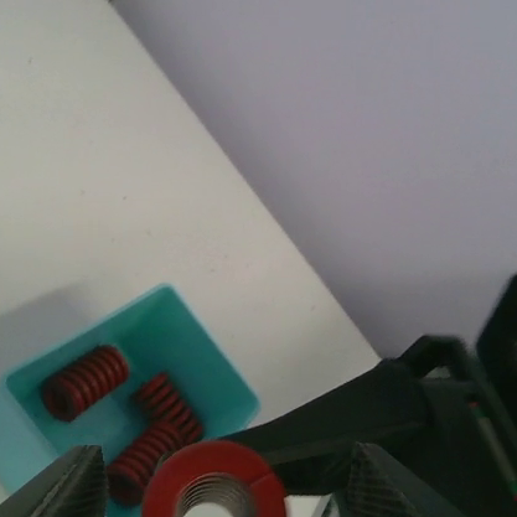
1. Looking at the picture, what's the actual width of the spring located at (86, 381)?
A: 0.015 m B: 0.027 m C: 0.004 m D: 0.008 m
B: 0.027 m
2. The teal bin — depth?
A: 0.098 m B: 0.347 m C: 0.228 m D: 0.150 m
B: 0.347 m
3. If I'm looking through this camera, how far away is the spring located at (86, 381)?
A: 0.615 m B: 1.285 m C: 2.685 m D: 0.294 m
D: 0.294 m
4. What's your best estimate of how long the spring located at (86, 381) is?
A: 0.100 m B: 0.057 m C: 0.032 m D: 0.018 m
B: 0.057 m
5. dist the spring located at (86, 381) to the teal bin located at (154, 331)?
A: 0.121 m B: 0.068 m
B: 0.068 m
